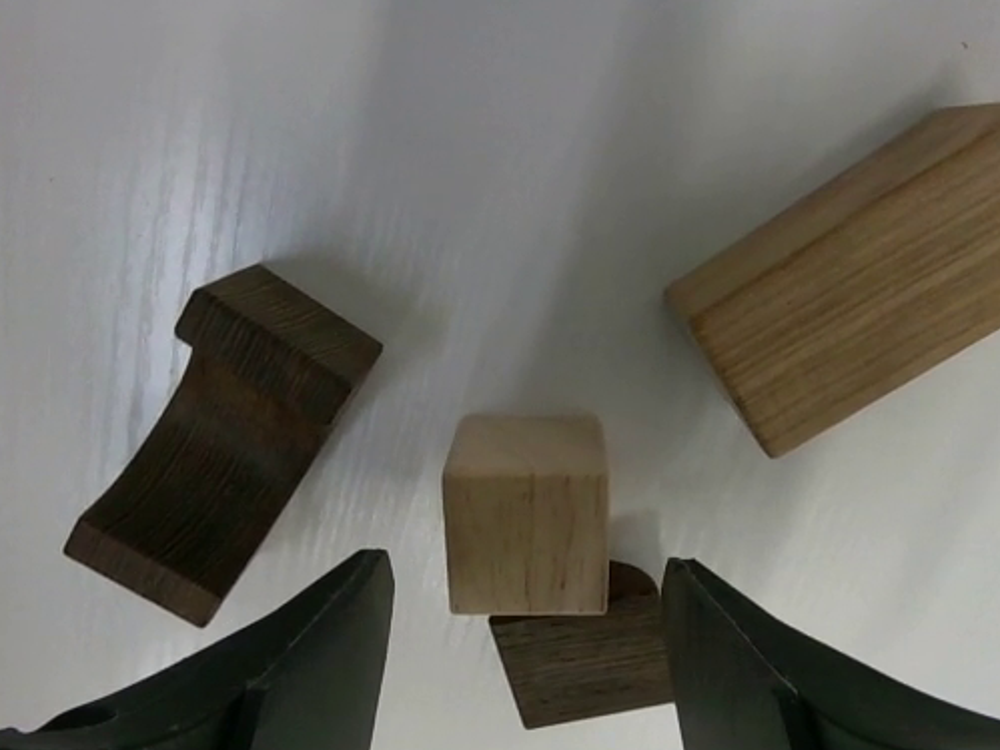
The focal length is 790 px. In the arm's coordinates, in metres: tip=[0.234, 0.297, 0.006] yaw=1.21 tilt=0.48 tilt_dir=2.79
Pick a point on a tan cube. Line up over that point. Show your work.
Tan cube: at (526, 480)
Where the gripper would land: (518, 583)
Error right in the picture ≈ 0.001 m
Error up in the picture ≈ 0.023 m
Picture right, in the arm's axes = (cos(yaw), sin(yaw)) = (cos(1.21), sin(1.21)) = (0.353, 0.936)
Picture up, in the arm's axes = (-sin(yaw), cos(yaw)) = (-0.936, 0.353)
Move = error right × picture right + error up × picture up = 0.001 × (0.353, 0.936) + 0.023 × (-0.936, 0.353) = (-0.021, 0.009) m
Target = tip + move = (0.234, 0.297) + (-0.021, 0.009) = (0.213, 0.306) m
Length of the move = √((-0.021)² + 0.009²) = 0.023 m
Lined up to begin with (within 0.02 m)? 0.023 ≥ 0.02, so no
